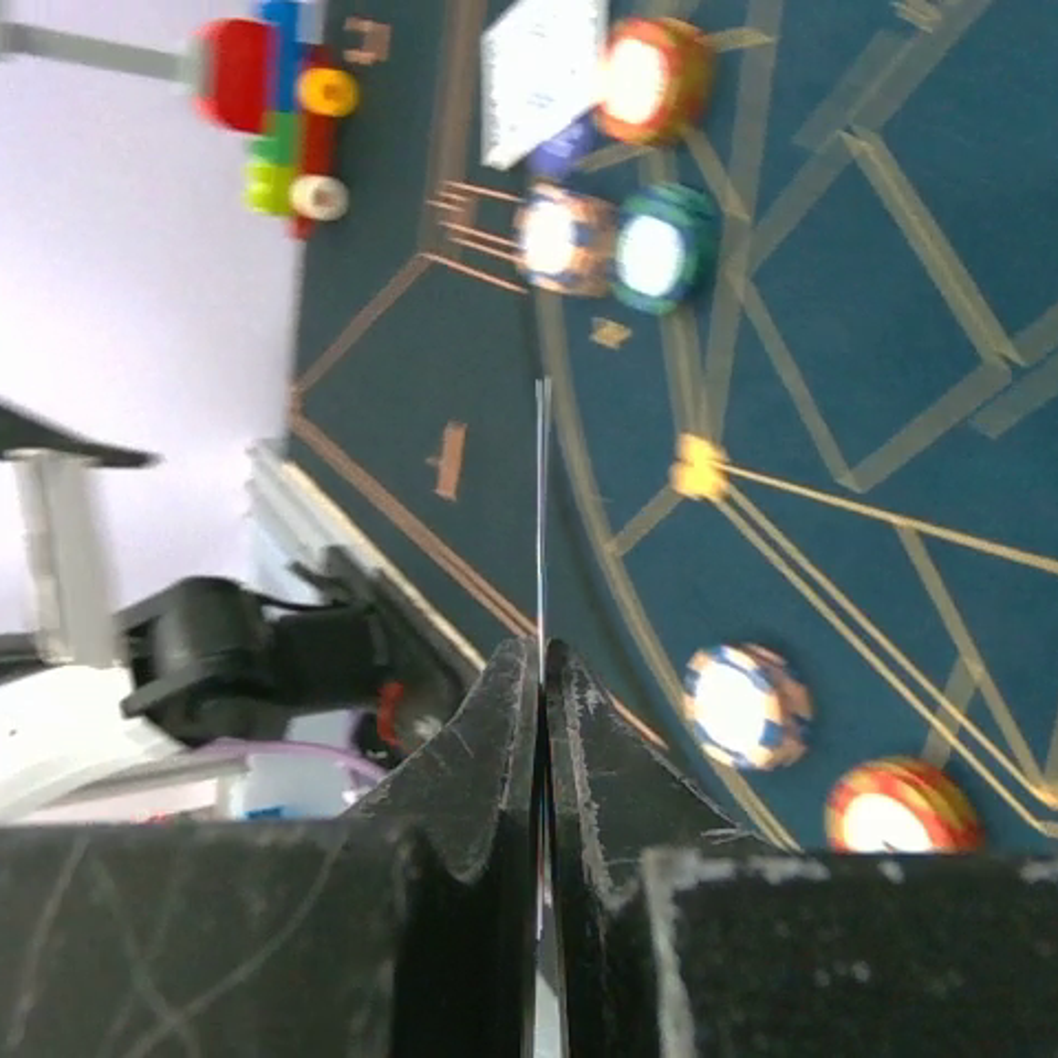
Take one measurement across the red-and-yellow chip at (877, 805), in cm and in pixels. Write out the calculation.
Physical span ≈ 4.1 cm
Opposite edges: (827, 805), (970, 805)
Span in the image = 970 - 827 = 143 px
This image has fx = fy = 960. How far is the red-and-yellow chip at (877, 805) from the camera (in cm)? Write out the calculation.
Distance = focal length · physical span / span in the image = 960 · 4.1 / 143 = 27.5 cm
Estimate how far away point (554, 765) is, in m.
0.095
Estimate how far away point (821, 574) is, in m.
0.308
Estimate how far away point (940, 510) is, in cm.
26.9
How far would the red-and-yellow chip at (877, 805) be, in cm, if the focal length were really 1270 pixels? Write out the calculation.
Distance = focal length · physical span / span in the image = 1270 · 4.1 / 143 = 36.4 cm
